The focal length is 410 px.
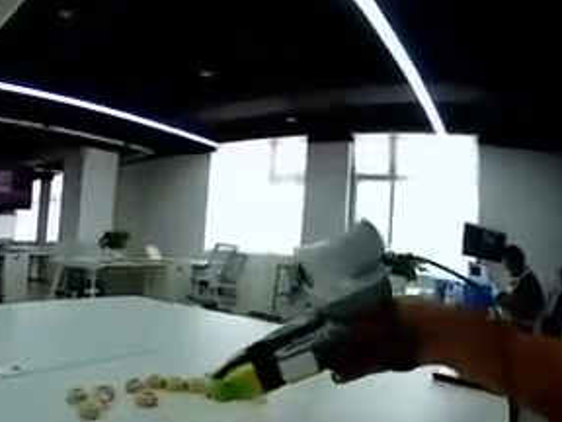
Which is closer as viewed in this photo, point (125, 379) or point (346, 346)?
point (346, 346)

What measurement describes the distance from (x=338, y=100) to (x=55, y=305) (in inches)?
155.66

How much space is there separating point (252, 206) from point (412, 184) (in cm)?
221.6

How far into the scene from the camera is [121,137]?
19.533 feet

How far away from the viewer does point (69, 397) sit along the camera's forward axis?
381 mm

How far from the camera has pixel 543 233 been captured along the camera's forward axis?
3.955 metres

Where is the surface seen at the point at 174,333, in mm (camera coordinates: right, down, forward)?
(-219, 251, 806)

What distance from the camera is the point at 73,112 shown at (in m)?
4.967

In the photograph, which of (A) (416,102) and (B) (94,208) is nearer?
(A) (416,102)

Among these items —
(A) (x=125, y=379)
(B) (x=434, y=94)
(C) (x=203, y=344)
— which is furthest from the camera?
(B) (x=434, y=94)

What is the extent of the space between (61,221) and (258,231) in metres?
3.154

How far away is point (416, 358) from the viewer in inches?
14.17

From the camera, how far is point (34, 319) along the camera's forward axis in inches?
30.75

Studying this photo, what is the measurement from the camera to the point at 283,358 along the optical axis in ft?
1.076

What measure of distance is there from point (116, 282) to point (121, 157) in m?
3.152

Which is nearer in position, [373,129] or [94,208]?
[373,129]

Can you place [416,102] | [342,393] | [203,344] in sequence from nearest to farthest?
[342,393] → [203,344] → [416,102]

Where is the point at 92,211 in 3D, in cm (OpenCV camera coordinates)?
(-296.0, -7.6, 610.4)

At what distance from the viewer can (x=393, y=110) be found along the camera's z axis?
15.540 feet

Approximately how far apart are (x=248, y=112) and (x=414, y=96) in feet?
6.465

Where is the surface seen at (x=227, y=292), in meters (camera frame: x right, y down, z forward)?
(-0.583, 0.884, 4.412)

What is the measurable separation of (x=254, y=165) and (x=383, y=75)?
2518mm

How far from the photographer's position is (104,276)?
425.4cm
